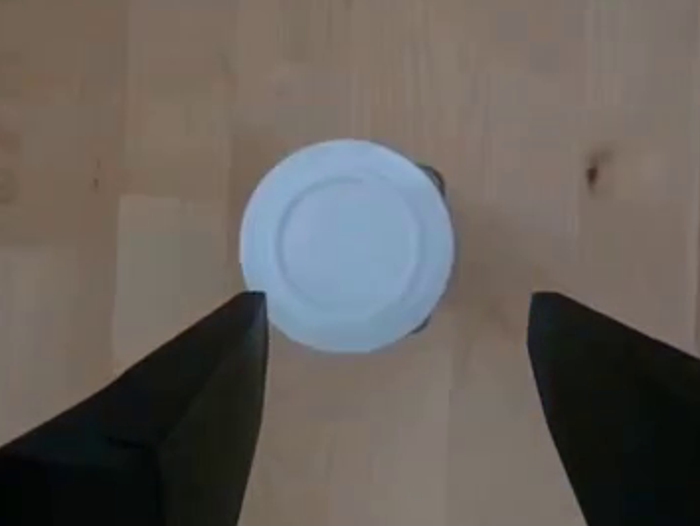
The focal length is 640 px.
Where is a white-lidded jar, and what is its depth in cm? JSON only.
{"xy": [349, 244], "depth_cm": 13.0}
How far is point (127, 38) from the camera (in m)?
0.247
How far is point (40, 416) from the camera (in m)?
0.247
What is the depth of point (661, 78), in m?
0.230
